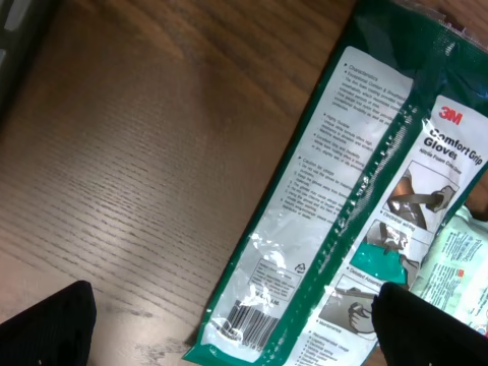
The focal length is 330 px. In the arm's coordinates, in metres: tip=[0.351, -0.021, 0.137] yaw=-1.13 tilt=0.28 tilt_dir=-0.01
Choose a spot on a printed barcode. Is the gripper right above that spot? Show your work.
Printed barcode: at (248, 325)
Going straight down, the gripper lands at: (205, 189)
Error right in the picture ≈ 0.031 m
Error up in the picture ≈ -0.104 m
Picture right, in the arm's axes = (cos(yaw), sin(yaw)) = (cos(-1.13), sin(-1.13)) = (0.427, -0.904)
Picture up, in the arm's axes = (-sin(yaw), cos(yaw)) = (0.904, 0.427)
Move = error right × picture right + error up × picture up = 0.031 × (0.427, -0.904) + (-0.104) × (0.904, 0.427) = (-0.081, -0.072) m
Goal = tip + move = (0.351, -0.021) + (-0.081, -0.072) = (0.270, -0.093) m
Length of the move = √((-0.081)² + (-0.072)²) = 0.108 m
Lined up (within 0.02 m)? 0.108 ≥ 0.02, so no
